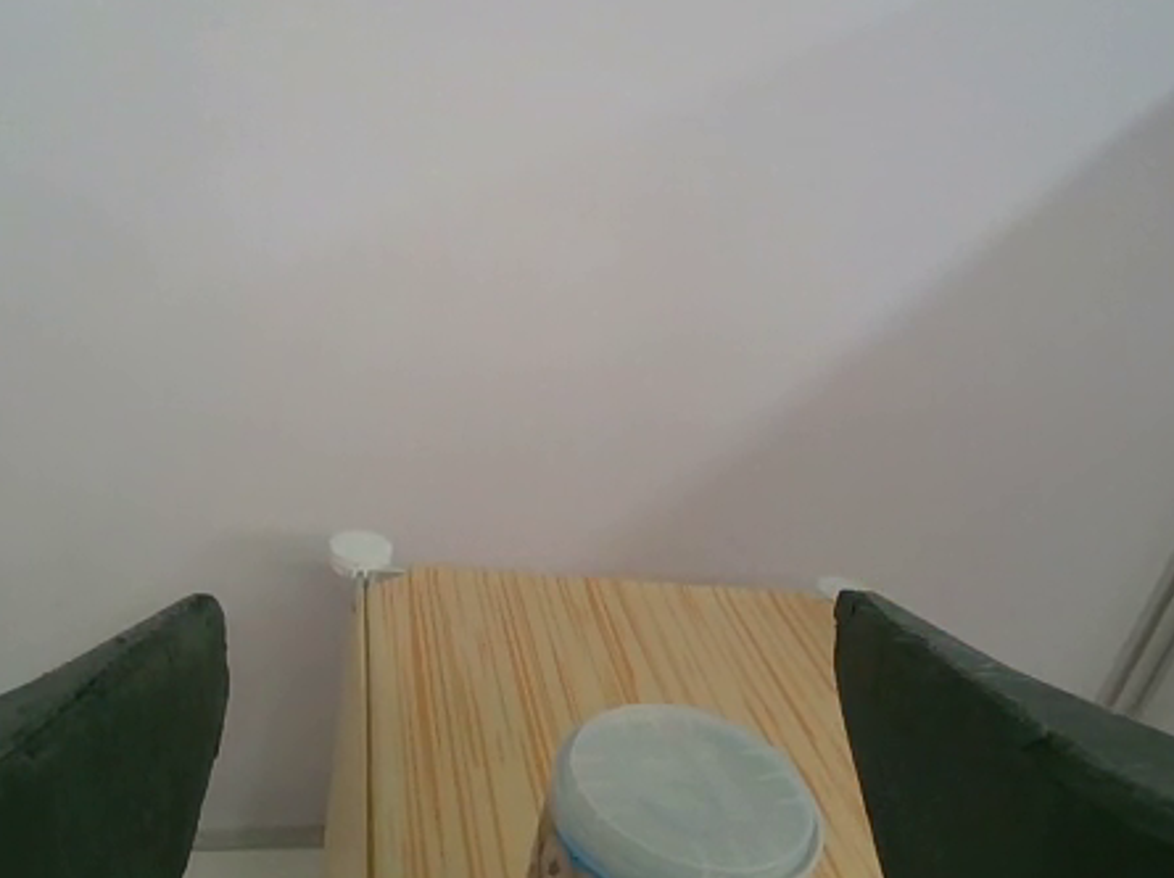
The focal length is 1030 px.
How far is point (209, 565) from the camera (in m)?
0.685
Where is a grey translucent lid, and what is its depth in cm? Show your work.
Pixel: (674, 802)
Edges: (561, 757), (813, 865)
Size in the image = sqrt((813 - 561)**2 + (865 - 757)**2) = 274 px
Actual size ~ 6.1 cm
Depth = focal length * actual size / size in the image = 1030 * 6.1 / 274 = 22.9 cm
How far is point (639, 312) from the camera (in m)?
0.672
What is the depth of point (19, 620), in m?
0.672
